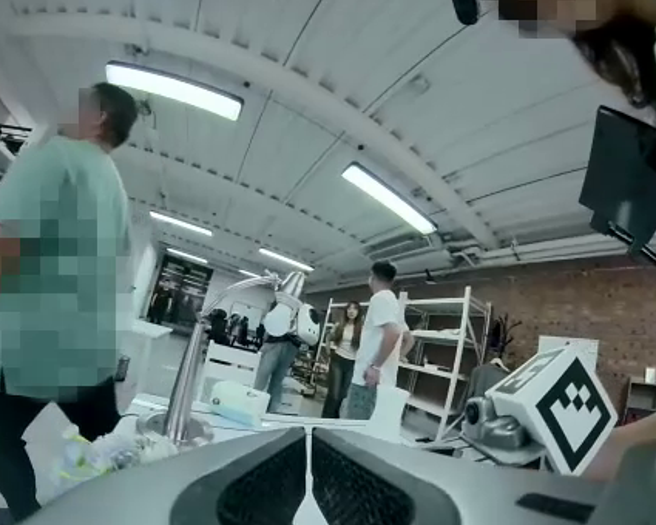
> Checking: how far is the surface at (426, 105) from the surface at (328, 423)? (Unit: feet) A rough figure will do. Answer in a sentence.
It's about 7 ft.
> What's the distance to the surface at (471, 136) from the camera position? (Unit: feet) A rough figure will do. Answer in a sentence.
The depth is 6 ft.
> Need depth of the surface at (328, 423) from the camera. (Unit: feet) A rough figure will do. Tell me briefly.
2 ft from the camera.
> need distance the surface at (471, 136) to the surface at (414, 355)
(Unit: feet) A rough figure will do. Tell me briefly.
Looks like 9 ft.
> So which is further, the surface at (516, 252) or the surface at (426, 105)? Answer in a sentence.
The farther one is the surface at (516, 252).
